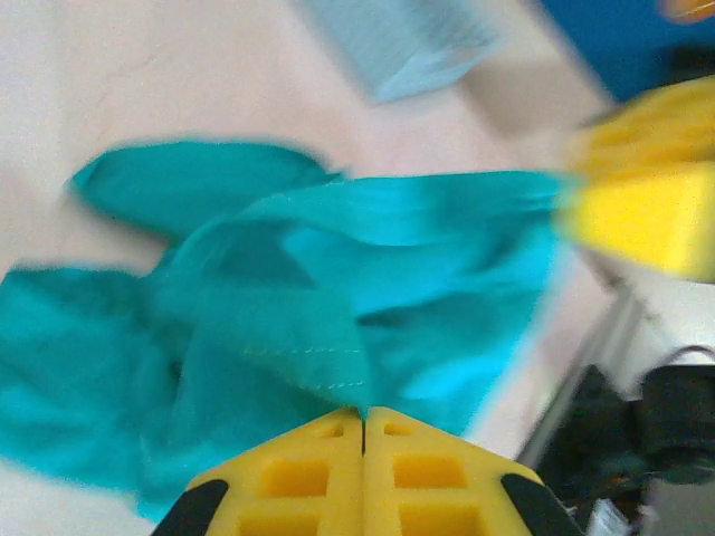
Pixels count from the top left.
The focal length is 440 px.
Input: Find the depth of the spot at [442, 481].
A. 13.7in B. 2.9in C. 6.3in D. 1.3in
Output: B. 2.9in
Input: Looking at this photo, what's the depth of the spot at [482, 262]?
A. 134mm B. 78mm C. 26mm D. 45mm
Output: A. 134mm
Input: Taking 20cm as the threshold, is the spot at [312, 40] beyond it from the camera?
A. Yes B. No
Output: A. Yes
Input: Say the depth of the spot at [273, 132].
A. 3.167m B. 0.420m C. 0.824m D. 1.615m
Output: B. 0.420m
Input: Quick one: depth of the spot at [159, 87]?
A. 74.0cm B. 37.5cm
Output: B. 37.5cm
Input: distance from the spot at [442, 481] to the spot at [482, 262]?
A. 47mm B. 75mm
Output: B. 75mm
